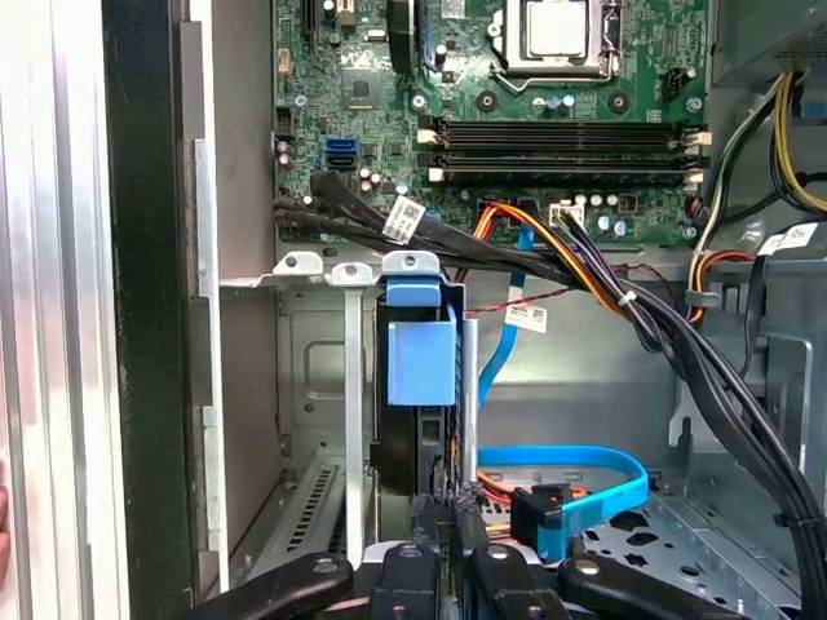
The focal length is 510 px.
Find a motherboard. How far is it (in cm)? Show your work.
Pixel: (547, 106)
Edges: (274, 122), (702, 122)
Apparent size = 702 − 274 = 428 px
True size ≈ 23.9 cm
Depth = focal length × true size ÷ apparent size = 510 × 23.9 ÷ 428 = 28.5 cm
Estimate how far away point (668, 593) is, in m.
0.097
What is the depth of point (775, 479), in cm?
19.2
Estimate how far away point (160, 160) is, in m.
0.137
